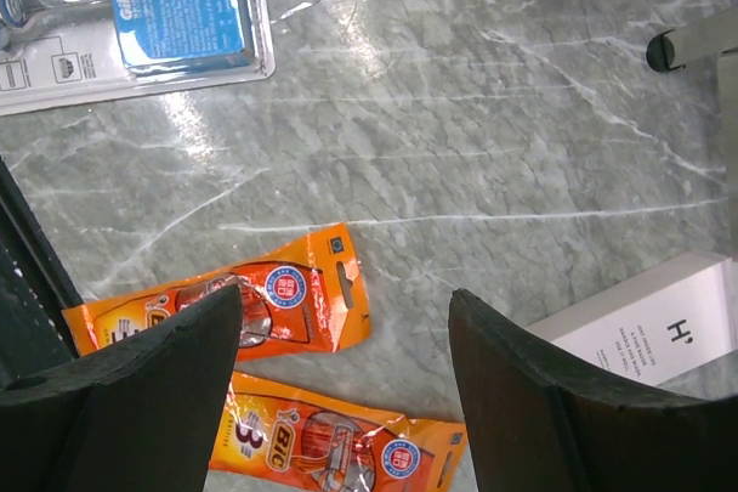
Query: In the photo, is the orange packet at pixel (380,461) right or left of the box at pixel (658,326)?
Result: Left
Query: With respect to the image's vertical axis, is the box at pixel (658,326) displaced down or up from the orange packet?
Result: Up
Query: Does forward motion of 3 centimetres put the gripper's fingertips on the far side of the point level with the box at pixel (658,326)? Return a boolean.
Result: False
